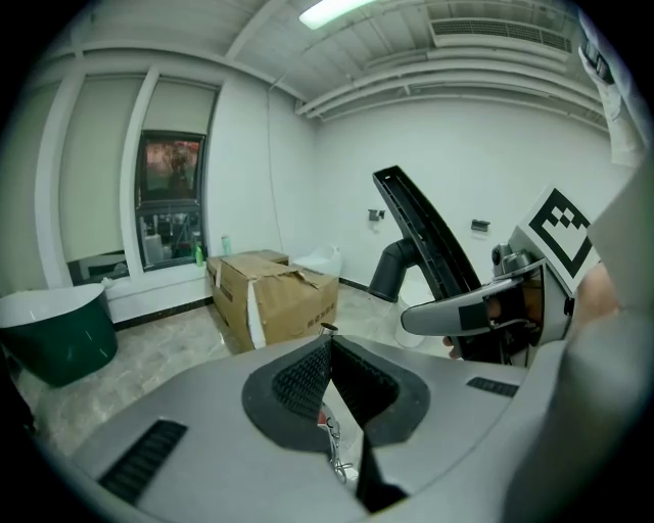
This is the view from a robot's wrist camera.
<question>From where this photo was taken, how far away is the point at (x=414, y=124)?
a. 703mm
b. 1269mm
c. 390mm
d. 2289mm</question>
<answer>b</answer>
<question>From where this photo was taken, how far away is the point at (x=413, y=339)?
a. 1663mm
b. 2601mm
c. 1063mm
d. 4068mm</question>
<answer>c</answer>
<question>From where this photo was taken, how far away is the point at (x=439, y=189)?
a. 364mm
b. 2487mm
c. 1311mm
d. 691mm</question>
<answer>c</answer>
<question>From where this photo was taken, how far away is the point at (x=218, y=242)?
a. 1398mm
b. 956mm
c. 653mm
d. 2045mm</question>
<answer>a</answer>
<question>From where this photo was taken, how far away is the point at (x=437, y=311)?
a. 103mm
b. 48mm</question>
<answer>a</answer>
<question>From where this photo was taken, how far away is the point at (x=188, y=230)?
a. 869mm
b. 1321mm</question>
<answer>b</answer>
